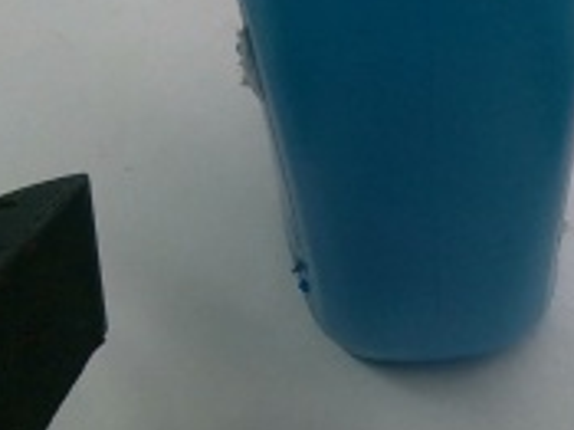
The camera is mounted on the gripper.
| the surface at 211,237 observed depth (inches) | 5.9 |
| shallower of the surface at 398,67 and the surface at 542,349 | surface at 398,67 |
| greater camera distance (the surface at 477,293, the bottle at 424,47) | surface at 477,293 |
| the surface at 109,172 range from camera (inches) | 6.6 |
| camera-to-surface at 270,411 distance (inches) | 4.9 |
